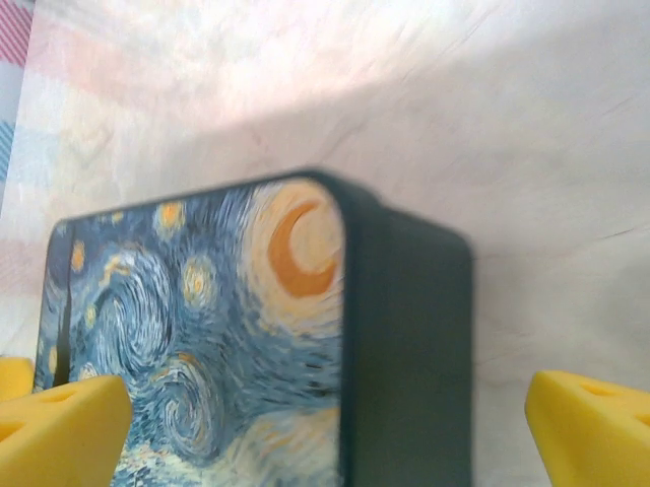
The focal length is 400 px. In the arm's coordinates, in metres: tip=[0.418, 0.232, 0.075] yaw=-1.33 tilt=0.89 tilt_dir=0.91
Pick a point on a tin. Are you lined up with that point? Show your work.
Tin: pixel (274, 335)
Going straight down, the gripper lands at: (326, 395)
Offset right in the picture ≈ -0.003 m
Offset up in the picture ≈ 0.014 m
Picture right, in the arm's axes = (cos(yaw), sin(yaw)) = (cos(-1.33), sin(-1.33)) = (0.238, -0.971)
Picture up, in the arm's axes = (-sin(yaw), cos(yaw)) = (0.971, 0.238)
Move = offset right · picture right + offset up · picture up = -0.003 · (0.238, -0.971) + 0.014 · (0.971, 0.238) = (0.013, 0.006) m
Goal = tip + move = (0.418, 0.232) + (0.013, 0.006) = (0.431, 0.238) m
Length of the move = √(0.013² + 0.006²) = 0.014 m
Lined up (within 0.02 m)? 0.014 < 0.02, so yes
